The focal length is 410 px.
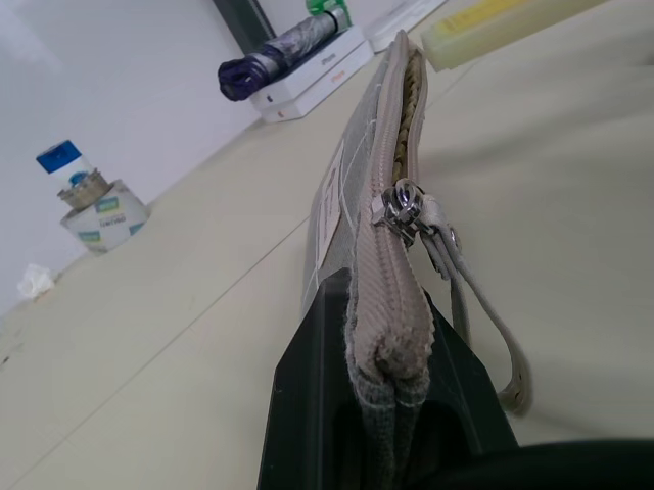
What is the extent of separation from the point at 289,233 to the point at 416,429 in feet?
0.821

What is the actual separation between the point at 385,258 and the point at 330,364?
0.81 inches

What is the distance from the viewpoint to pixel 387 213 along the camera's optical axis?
0.252 feet

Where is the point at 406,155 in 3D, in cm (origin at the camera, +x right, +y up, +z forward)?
(2.1, 2.3, 10.1)

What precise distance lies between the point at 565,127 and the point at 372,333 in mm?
224

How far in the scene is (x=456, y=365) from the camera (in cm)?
6.5

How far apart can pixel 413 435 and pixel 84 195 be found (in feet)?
1.748

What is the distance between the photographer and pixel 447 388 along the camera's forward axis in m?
0.061

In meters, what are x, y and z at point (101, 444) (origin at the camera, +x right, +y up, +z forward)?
(-0.119, -0.106, 0.213)

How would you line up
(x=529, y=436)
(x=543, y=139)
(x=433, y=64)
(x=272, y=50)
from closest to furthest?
(x=529, y=436)
(x=433, y=64)
(x=543, y=139)
(x=272, y=50)

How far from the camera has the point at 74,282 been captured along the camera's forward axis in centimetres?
48.3

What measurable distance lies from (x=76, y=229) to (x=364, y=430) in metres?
0.539

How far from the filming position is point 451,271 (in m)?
0.083

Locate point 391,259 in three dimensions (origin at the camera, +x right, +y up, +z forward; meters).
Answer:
(0.012, -0.002, 0.071)

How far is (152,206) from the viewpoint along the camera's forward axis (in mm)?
571

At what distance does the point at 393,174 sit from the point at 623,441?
6.4 centimetres

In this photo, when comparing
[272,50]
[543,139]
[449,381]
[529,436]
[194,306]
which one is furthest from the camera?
[272,50]

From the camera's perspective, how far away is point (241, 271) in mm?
295

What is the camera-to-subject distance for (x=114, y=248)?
508 mm

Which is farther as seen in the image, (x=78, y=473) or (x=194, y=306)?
(x=194, y=306)

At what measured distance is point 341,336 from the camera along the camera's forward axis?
6.8 centimetres

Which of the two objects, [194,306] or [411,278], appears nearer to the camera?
[411,278]

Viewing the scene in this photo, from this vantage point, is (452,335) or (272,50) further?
(272,50)
